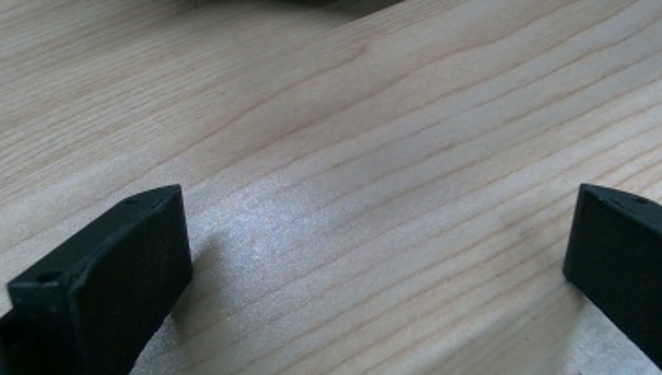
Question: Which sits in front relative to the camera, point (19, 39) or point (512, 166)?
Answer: point (512, 166)

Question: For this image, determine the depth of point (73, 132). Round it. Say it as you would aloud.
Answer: fifteen centimetres

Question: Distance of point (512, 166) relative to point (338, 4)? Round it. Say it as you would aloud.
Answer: ten centimetres

